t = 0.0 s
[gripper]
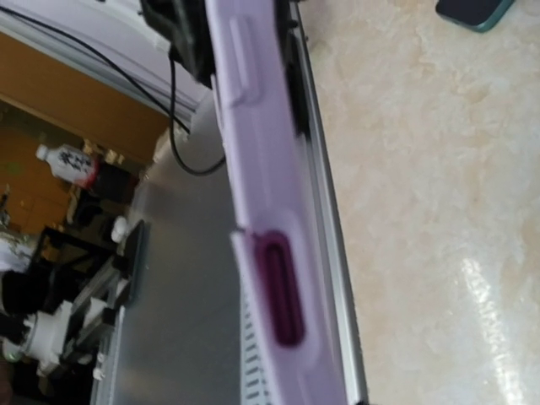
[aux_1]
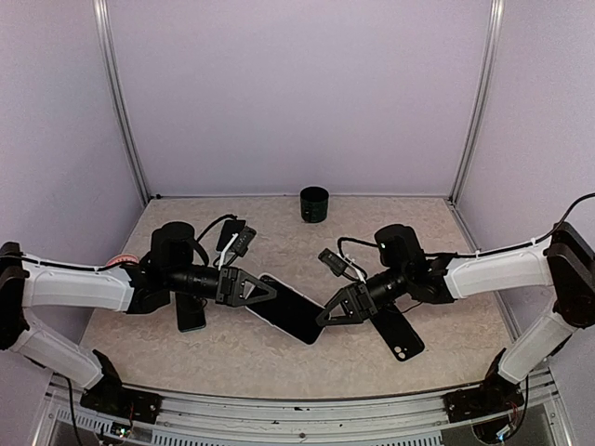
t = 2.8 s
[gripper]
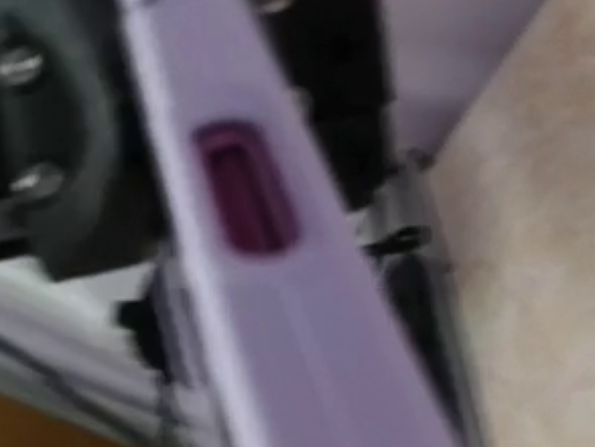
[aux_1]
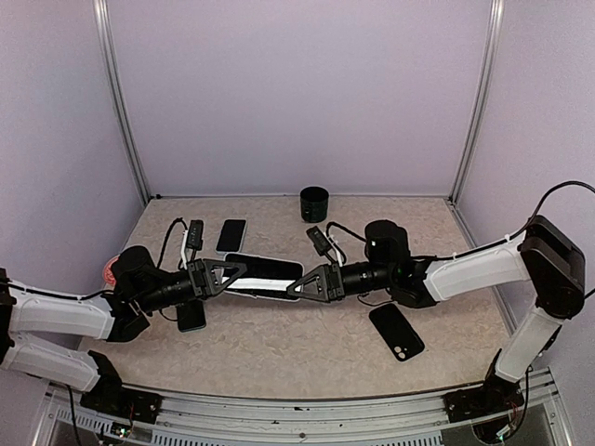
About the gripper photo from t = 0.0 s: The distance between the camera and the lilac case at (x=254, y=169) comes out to 7 cm.
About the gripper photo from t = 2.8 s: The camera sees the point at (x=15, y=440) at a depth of 161 cm.
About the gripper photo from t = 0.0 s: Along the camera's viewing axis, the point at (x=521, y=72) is 25 cm out.
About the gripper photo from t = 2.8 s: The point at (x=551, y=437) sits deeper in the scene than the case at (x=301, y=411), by 35 cm.
